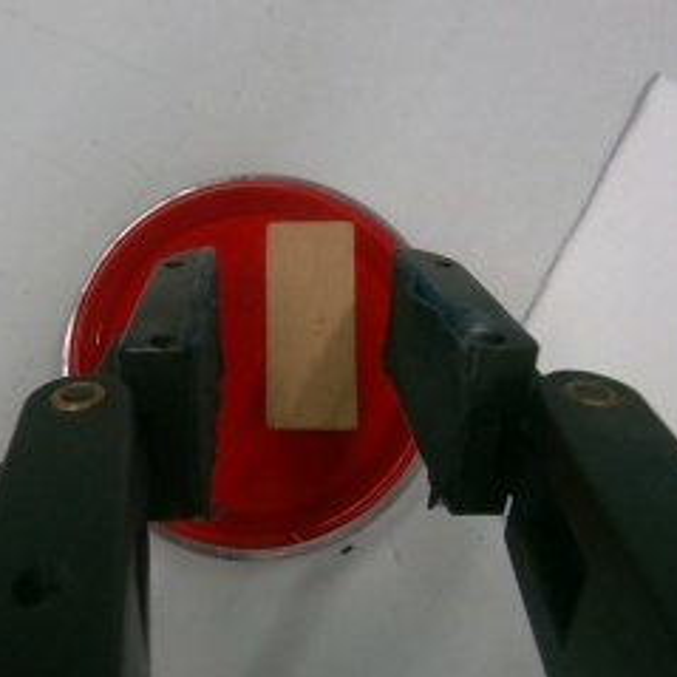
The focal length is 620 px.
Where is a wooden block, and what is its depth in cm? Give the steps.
Pixel: (310, 247)
Edges: (311, 222), (311, 429)
Size in the image = 429 - 222 = 207 px
True size ≈ 3.3 cm
Depth = focal length · true size / size in the image = 620 · 3.3 / 207 = 9.9 cm
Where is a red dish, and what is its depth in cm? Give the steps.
Pixel: (304, 482)
Edges: (225, 181), (250, 554)
Size in the image = √((250 - 225)² + (554 - 181)²) = 374 px
True size ≈ 7.8 cm
Depth = focal length · true size / size in the image = 620 · 7.8 / 374 = 12.9 cm
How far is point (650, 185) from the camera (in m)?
0.144
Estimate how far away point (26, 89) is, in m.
0.155
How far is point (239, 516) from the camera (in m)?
0.123
